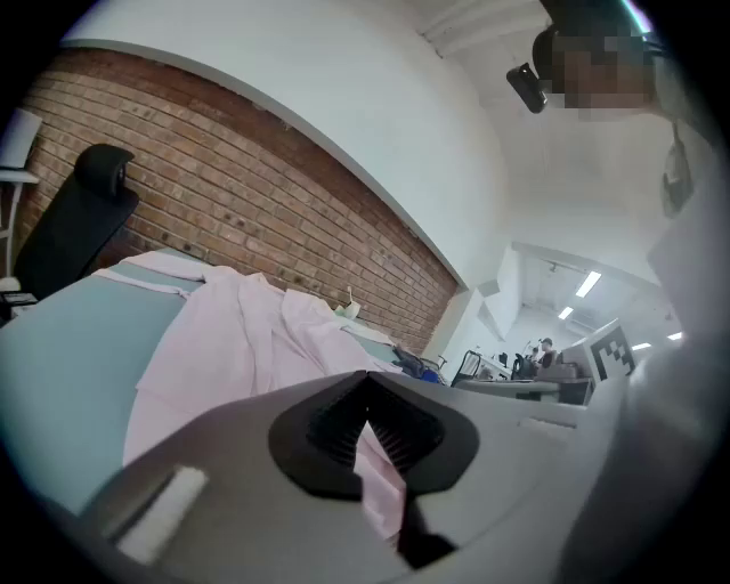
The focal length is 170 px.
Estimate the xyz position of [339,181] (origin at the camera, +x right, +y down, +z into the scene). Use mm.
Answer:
(-122, -531, 759)

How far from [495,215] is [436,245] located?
1143mm

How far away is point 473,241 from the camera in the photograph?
137.8cm

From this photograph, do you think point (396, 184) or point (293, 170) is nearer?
point (293, 170)

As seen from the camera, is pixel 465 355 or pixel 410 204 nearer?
pixel 410 204

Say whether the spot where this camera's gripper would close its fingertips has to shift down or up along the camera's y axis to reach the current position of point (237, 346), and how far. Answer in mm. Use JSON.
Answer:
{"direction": "down", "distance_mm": 51}

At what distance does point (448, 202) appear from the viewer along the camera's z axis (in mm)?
1038

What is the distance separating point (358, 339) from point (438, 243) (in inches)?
33.58

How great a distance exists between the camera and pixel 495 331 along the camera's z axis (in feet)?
11.416

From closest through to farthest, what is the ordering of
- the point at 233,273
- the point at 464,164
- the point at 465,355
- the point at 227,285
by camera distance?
the point at 227,285
the point at 233,273
the point at 464,164
the point at 465,355

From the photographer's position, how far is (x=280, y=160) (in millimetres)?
586

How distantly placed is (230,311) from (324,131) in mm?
717

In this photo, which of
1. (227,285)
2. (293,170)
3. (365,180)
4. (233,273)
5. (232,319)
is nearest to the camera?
(232,319)

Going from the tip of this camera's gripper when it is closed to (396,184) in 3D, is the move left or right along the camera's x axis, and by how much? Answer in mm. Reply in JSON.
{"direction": "right", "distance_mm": 154}

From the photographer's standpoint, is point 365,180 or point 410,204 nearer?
point 365,180

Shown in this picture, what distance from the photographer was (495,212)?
1496mm

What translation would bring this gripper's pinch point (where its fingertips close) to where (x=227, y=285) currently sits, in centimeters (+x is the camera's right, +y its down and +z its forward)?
(-44.1, -6.7, 35.3)

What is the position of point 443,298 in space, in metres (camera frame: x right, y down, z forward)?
(0.790, 0.084, 1.633)

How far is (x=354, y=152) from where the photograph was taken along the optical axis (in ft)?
2.023

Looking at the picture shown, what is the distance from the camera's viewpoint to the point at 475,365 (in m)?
2.061

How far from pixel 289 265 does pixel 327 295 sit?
269 millimetres

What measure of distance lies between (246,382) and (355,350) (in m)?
0.337

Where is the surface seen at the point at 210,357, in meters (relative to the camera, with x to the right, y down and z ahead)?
(-0.239, 0.106, 0.205)

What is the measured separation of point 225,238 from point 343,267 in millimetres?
581

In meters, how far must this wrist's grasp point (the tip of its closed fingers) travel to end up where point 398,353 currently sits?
0.679

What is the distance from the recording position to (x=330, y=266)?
88.0 cm

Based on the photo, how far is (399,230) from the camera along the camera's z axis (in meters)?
1.060
